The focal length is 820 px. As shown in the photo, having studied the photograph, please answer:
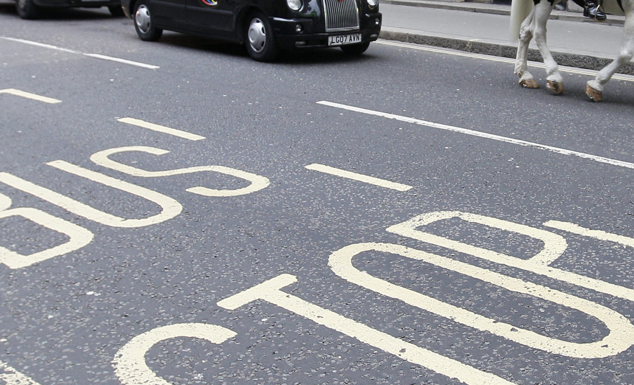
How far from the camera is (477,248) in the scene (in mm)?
4565

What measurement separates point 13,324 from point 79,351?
18.6 inches

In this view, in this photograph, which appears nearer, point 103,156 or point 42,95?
point 103,156

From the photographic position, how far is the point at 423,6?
757 inches

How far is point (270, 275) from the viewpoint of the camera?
4.34 meters

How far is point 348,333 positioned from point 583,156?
3598 mm

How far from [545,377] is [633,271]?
127 cm

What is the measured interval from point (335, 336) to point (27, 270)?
1.83m

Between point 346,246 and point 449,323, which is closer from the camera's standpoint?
point 449,323

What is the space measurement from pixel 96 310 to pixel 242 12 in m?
8.29

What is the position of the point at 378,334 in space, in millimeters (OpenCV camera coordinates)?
(275, 624, 3645)

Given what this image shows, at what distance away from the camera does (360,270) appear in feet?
14.2

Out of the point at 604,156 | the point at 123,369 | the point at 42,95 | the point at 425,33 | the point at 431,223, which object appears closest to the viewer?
the point at 123,369

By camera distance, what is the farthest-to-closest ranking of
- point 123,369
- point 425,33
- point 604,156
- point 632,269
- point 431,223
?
point 425,33, point 604,156, point 431,223, point 632,269, point 123,369

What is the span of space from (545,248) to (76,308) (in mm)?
2465

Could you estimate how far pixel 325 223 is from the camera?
5.06 meters

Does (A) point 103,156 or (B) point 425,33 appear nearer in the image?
(A) point 103,156

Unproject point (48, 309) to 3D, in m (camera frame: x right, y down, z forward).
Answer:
(-1.24, 0.55, 4.09)

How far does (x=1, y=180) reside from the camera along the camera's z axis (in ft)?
20.2

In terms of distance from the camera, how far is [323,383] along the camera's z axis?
130 inches

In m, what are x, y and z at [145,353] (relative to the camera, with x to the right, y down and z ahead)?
(-0.71, 0.67, 3.62)

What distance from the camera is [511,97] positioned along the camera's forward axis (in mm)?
9073

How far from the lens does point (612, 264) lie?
4.29m
